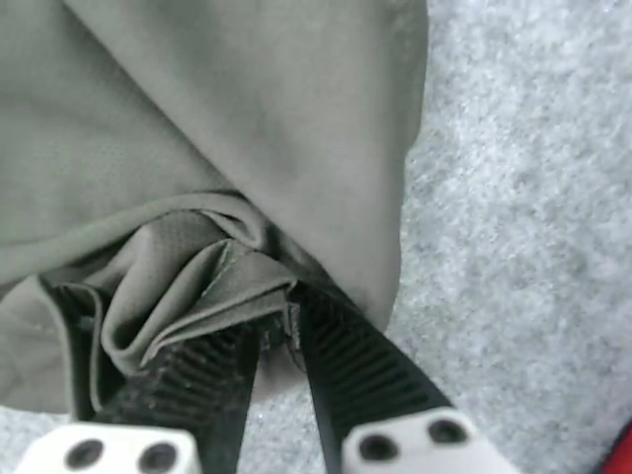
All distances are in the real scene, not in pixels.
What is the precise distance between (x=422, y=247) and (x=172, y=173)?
0.223 feet

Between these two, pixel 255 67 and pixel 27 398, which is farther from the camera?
pixel 27 398

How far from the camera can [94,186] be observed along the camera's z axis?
11.0cm

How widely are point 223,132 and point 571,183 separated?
3.54 inches

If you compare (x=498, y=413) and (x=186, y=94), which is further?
(x=498, y=413)

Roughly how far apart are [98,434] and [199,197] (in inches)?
2.19

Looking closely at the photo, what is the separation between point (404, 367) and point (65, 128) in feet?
0.311

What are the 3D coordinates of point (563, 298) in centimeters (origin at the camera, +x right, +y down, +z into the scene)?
(7.2, 2.0, 12.8)

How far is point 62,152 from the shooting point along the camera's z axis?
0.354 ft

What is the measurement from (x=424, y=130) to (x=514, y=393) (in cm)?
8.6

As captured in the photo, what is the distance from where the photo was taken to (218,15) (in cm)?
9.8

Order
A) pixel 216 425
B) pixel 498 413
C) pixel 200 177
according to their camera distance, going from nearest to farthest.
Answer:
1. pixel 216 425
2. pixel 200 177
3. pixel 498 413

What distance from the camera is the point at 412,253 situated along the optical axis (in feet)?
0.403

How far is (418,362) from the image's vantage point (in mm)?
133

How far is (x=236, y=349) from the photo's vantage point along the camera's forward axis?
10.3cm

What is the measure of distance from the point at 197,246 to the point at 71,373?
0.153 ft

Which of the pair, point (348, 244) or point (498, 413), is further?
point (498, 413)

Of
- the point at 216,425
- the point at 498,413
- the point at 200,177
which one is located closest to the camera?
the point at 216,425

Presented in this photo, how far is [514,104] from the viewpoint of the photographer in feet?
0.364

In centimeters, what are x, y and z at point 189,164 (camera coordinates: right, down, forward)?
(-2.9, -1.6, 10.9)

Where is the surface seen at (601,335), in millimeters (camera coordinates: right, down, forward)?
(86, 31, 132)

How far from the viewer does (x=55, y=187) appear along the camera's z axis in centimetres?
11.0

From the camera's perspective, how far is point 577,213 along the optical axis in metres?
0.120
